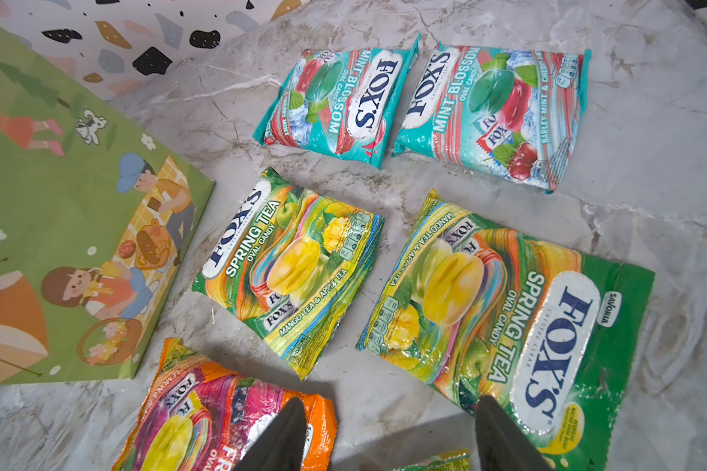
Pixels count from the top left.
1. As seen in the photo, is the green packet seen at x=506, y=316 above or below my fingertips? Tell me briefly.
The green packet seen at x=506, y=316 appears above the fingertips in the photo.
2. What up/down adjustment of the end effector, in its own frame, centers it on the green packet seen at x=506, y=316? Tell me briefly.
The gripper should go 34 mm down.
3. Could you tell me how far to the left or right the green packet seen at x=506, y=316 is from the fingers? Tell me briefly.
My estimate is 77 mm to the right.
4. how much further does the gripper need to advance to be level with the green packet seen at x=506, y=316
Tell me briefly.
Looks like 86 mm.
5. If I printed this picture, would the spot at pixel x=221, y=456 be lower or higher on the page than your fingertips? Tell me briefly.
In the picture, the spot at pixel x=221, y=456 appears lower than the fingertips.
